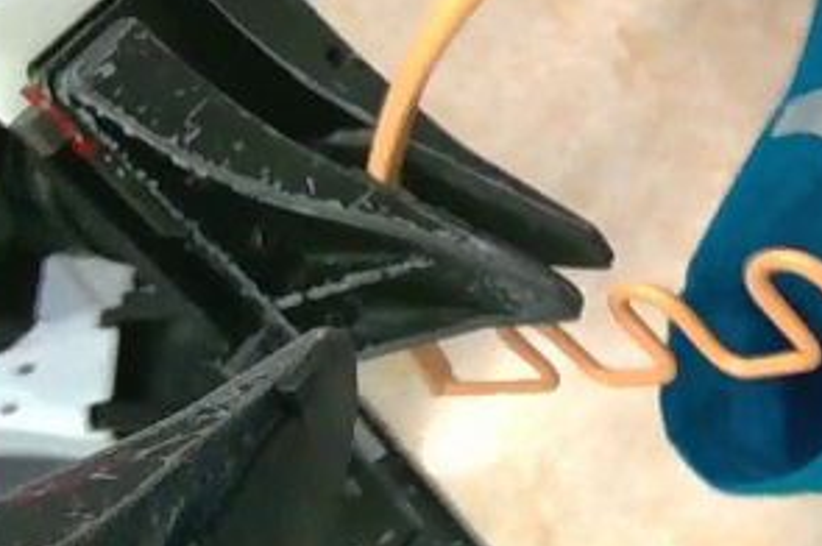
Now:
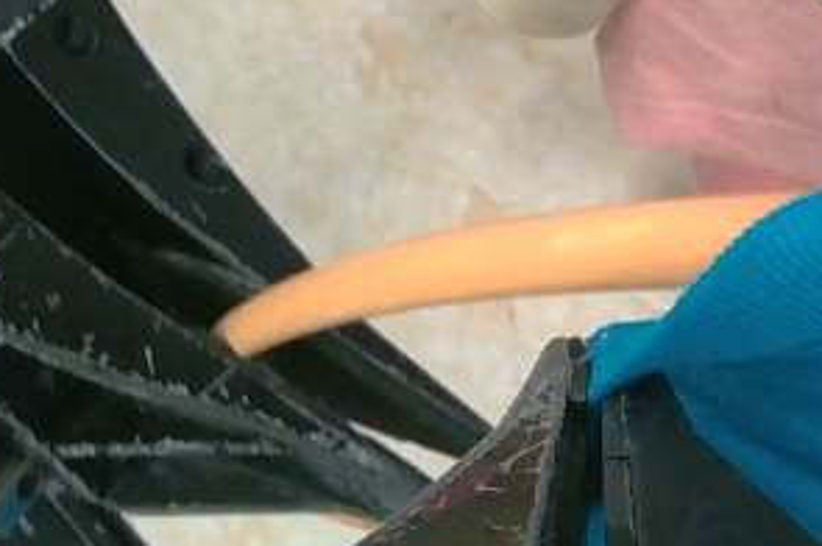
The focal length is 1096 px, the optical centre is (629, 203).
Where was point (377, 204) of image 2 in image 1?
[640, 187]
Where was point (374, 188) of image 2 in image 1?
[637, 172]
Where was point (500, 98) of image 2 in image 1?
[751, 78]
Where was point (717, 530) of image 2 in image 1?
on the gripper
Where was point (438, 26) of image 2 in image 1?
[688, 18]
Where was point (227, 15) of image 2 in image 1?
[498, 32]
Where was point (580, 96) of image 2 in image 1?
out of view
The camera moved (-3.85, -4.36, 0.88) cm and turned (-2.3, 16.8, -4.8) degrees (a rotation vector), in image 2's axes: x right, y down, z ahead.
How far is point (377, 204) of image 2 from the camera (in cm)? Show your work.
Match in image 1: (640, 187)
Lens distortion: small
With the camera's turn undone = (640, 187) rotated by (2.3, -16.8, 4.8) degrees = (313, 128)
Parallax in y = 128 - 204 = -76 px
Pixels from centre = 128 - 203 = -75 px
Depth = (focal length * move down - pixels from centre * move ahead) / parallax = (1096 * (-4.36) - (-75) * 0.88) / (-76) = (-4778.56 - (-66)) / (-76) = -4712.56 / (-76) = 62.0 cm
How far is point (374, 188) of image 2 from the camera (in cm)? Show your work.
Match in image 1: (637, 172)
Lens distortion: small
With the camera's turn undone = (637, 172) rotated by (2.3, -16.8, 4.8) degrees = (312, 112)
Parallax in y = 112 - 188 = -76 px
Pixels from centre = 112 - 203 = -91 px
Depth = (focal length * move down - pixels from centre * move ahead) / parallax = (1096 * (-4.36) - (-91) * 0.88) / (-76) = (-4778.56 - (-80.08)) / (-76) = -4698.48 / (-76) = 61.8 cm
